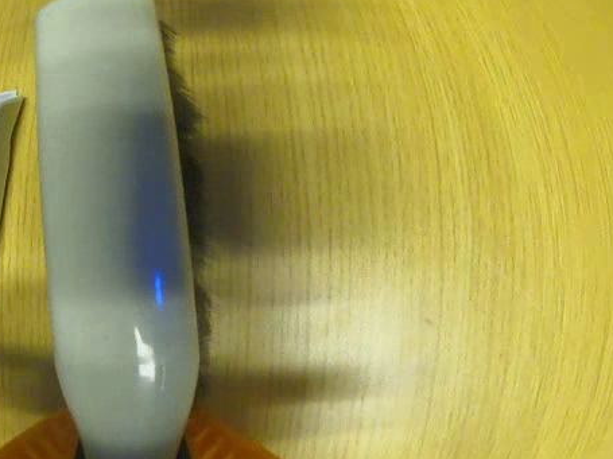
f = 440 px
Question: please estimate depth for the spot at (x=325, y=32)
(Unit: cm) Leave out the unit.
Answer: 15.1

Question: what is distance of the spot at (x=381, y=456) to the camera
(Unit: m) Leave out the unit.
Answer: 0.150

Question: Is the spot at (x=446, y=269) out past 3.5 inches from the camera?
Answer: yes

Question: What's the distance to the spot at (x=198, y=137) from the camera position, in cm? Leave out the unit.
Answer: 13.8

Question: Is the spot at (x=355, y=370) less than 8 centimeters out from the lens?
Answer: no

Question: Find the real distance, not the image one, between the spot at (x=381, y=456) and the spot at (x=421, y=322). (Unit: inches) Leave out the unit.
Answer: 2.4

